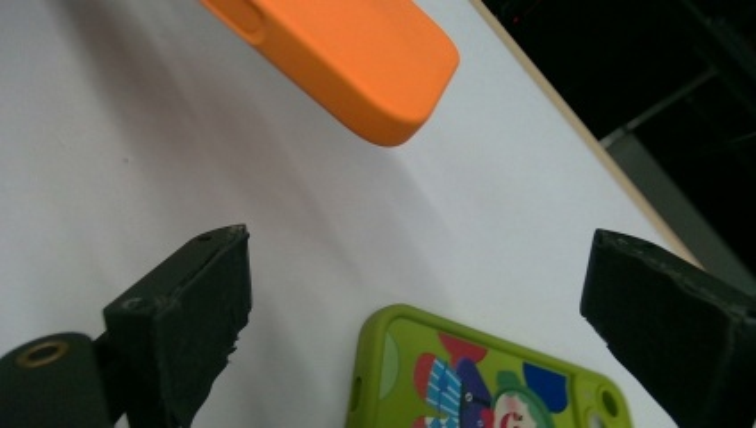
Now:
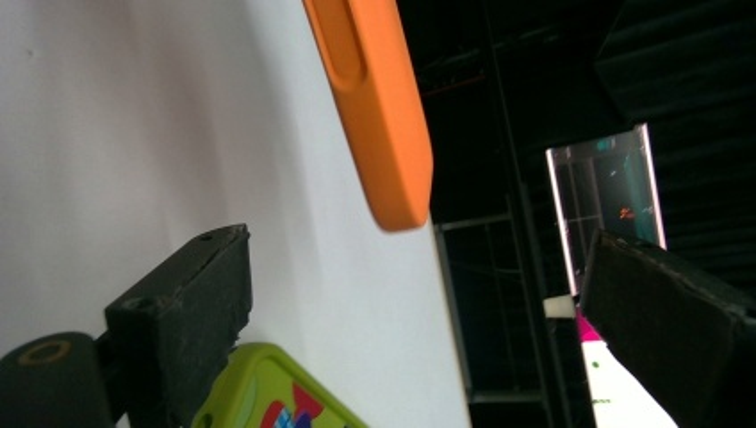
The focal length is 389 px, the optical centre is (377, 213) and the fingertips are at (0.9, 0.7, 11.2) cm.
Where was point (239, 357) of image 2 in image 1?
[368, 323]
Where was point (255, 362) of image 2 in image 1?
[385, 323]
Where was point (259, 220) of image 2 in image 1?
[353, 203]
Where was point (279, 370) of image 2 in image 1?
[416, 325]
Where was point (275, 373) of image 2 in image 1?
[413, 329]
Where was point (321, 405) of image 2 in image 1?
[484, 348]
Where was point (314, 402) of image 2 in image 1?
[474, 346]
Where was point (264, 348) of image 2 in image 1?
[391, 309]
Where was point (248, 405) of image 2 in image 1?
[393, 363]
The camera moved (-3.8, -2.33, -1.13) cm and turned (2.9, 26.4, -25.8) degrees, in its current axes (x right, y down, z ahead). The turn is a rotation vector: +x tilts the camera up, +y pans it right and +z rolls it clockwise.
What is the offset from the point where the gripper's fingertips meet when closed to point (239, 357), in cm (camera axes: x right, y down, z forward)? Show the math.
Match in image 1: (368, 323)
Lens distortion: small
Corrected for the turn = (368, 323) rotated by (-2.9, -26.4, 25.8) degrees = (113, 301)
Parallax in x = 113 - 239 = -126 px
Pixels from centre = 113 - 377 = -264 px
Depth = (focal length × move right - pixels from centre × move ahead) / parallax = (389 × (-3.8) - (-264) × (-1.13)) / (-126) = (-1478.2 - 298.32) / (-126) = -1776.52 / (-126) = 14.1 cm
Right of the camera = (x - centre x) × depth / focal length = (239 - 377) × 14.1 / 389 = -5.0 cm
Down from the camera = (y - centre y) × depth / focal length = (357 - 213) × 14.1 / 389 = 5.2 cm
Offset = (right, down, depth) - fingertips = (-5.0, 5.2, 14.1) - (0.9, 0.7, 11.2) = (-5.9, 4.5, 2.9) cm
If I closed now, would that point be between the fingertips? no
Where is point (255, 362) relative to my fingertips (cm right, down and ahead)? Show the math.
Match in image 1: (385, 323)
Lens distortion: small
Corrected for the turn = (385, 323) rotated by (-2.9, -26.4, 25.8) degrees = (134, 308)
Parallax in x = 134 - 255 = -121 px
Pixels from centre = 134 - 377 = -243 px
Depth = (focal length × move right - pixels from centre × move ahead) / parallax = (389 × (-3.8) - (-243) × (-1.13)) / (-121) = (-1478.2 - 274.59) / (-121) = -1752.79 / (-121) = 14.5 cm
Right of the camera = (x - centre x) × depth / focal length = (255 - 377) × 14.5 / 389 = -4.5 cm
Down from the camera = (y - centre y) × depth / focal length = (362 - 213) × 14.5 / 389 = 5.6 cm
Offset = (right, down, depth) - fingertips = (-4.5, 5.6, 14.5) - (0.9, 0.7, 11.2) = (-5.4, 4.9, 3.3) cm
If I closed now, would that point be between the fingertips? no
